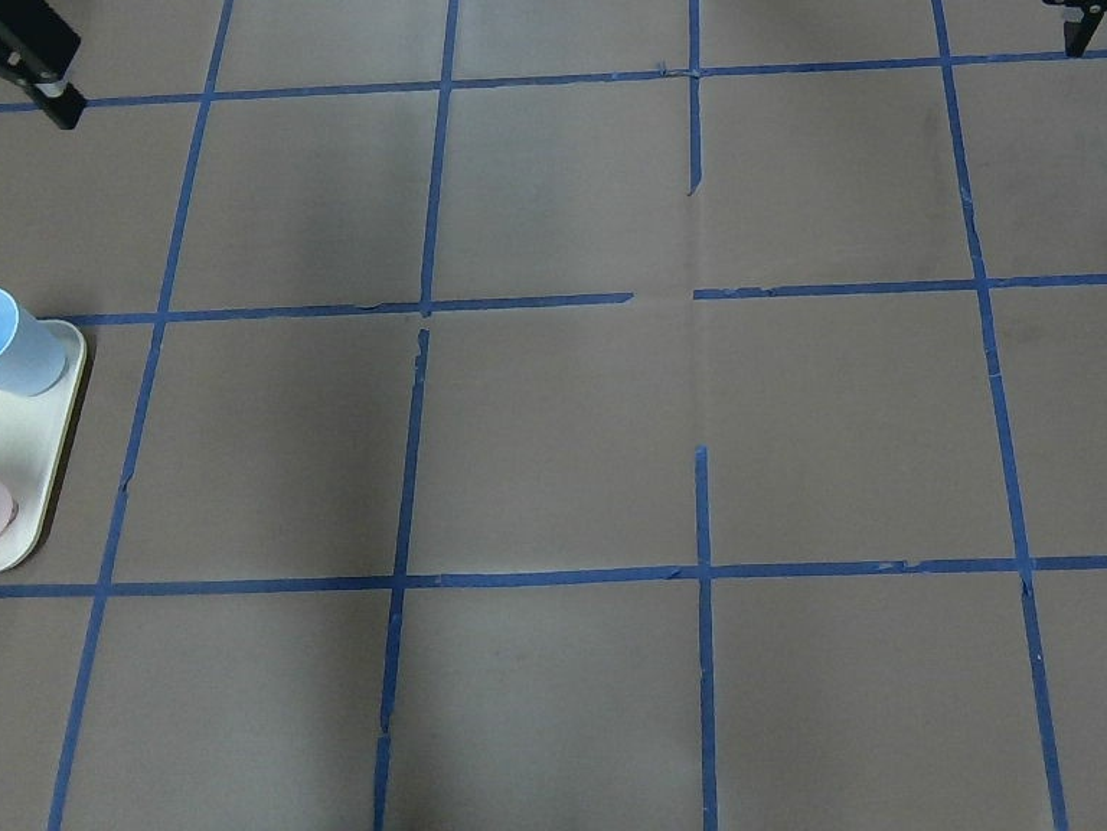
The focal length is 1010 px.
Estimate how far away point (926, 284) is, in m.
0.87
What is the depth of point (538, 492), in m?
0.82
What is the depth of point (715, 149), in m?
0.94
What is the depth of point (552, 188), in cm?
94.0
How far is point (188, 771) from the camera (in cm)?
74.7
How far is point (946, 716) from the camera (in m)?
0.73
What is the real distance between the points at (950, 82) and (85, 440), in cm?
84.0
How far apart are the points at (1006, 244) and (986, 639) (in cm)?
34.0
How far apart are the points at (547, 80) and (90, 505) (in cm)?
55.0
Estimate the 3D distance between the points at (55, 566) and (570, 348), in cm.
45.1
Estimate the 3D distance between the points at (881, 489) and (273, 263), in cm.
57.4
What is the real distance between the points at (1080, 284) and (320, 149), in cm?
71.2
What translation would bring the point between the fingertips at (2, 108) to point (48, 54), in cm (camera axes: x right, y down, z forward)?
6.7, -1.4, -6.5
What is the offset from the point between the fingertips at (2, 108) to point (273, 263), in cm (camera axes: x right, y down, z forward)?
1.3, 7.0, 35.0
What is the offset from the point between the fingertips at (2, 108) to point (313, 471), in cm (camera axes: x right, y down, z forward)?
8.0, 24.7, 26.7
